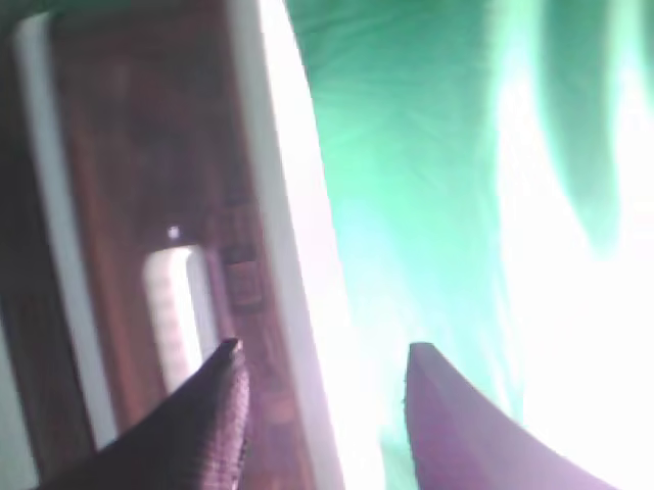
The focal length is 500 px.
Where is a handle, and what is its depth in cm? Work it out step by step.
Location: (173, 316)
Edge pixels: (152, 323), (212, 312)
Apparent span = √((212 − 152)² + (323 − 312)²) = 61 px
Real span ≈ 2.5 cm
Depth = focal length × real span / apparent span = 500 × 2.5 / 61 = 20.5 cm
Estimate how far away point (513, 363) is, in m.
0.409
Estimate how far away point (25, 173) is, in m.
0.213
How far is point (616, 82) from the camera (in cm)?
40.6
